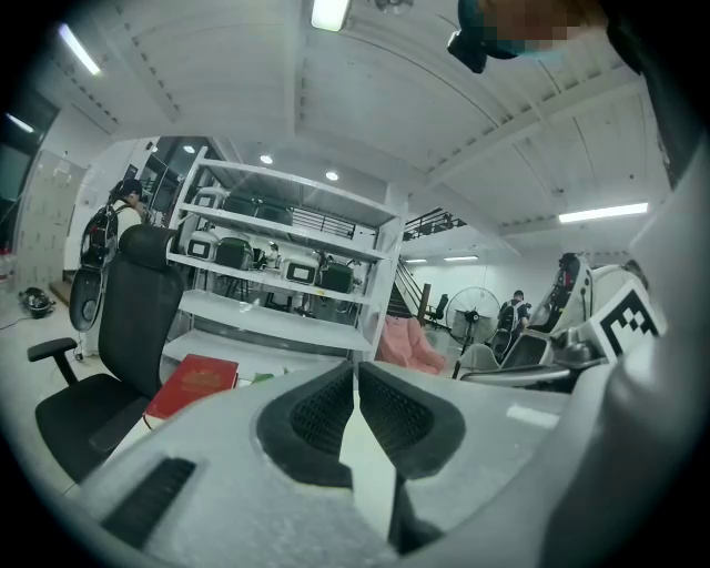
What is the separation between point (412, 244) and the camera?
19.236 feet

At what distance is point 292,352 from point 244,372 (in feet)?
2.181

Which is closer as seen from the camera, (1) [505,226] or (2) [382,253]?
(2) [382,253]

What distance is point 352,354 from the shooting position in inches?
79.46

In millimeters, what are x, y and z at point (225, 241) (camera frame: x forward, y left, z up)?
(1219, 1116, 339)

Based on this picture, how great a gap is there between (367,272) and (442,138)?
1.856 meters

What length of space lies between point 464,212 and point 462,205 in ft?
0.390

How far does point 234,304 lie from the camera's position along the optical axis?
1521mm

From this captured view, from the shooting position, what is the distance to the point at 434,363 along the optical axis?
1.593 metres

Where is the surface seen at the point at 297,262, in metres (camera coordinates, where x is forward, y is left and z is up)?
(1.389, 0.490, 0.156)

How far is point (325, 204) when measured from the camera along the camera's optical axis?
1.627 meters

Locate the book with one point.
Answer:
(196,383)

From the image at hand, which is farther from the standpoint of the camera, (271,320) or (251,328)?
(271,320)

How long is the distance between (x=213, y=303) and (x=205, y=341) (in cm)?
50.4

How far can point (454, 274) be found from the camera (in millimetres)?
5053

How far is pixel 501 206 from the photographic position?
7.159 feet

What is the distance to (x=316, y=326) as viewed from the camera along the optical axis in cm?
166.3

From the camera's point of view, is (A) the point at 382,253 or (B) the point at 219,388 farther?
(A) the point at 382,253
